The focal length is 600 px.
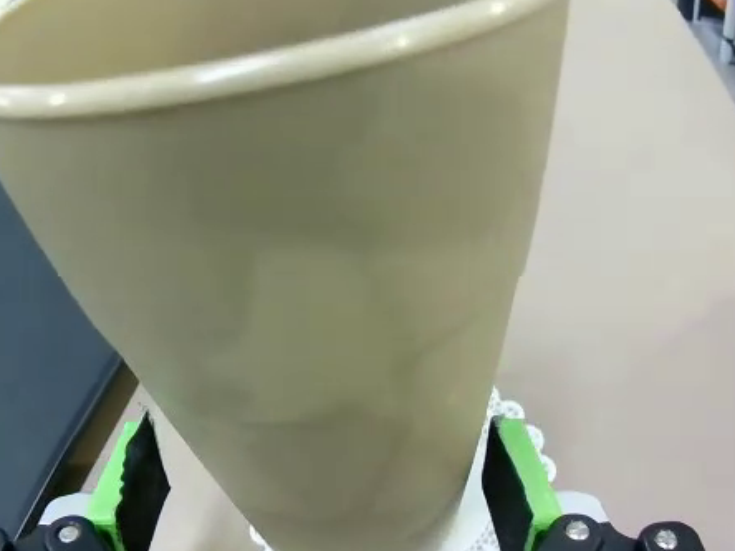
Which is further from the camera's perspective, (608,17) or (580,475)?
(608,17)

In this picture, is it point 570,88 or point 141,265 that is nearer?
point 141,265

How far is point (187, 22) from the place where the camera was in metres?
0.098

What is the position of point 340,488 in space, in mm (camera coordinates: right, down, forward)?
(-4, 37, 98)

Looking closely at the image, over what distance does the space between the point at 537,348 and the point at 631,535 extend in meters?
0.078

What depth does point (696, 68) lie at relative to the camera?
1.220 ft

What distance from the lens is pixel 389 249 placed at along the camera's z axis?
0.062 m

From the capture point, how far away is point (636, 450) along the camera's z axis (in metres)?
0.178

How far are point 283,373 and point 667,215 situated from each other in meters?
0.244

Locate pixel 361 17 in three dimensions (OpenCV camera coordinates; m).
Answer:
(0.000, -0.045, 0.099)

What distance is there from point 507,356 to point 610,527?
4.58 inches

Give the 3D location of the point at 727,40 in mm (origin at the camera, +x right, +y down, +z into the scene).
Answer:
(1578, -995, 2140)

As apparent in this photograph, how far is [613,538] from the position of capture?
9.4 cm

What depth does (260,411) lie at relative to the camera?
0.257 ft

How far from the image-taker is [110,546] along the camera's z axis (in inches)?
3.68

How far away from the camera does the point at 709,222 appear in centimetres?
25.4

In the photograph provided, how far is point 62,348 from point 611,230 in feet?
0.802

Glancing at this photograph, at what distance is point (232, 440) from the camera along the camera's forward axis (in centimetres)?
8.7

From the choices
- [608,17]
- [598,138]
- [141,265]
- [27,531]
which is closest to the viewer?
[141,265]

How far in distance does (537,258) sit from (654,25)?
32.3 centimetres

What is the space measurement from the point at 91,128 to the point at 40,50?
4.1cm

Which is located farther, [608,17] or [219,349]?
[608,17]

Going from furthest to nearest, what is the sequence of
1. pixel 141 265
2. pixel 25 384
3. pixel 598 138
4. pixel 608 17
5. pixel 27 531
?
pixel 608 17 → pixel 598 138 → pixel 25 384 → pixel 27 531 → pixel 141 265
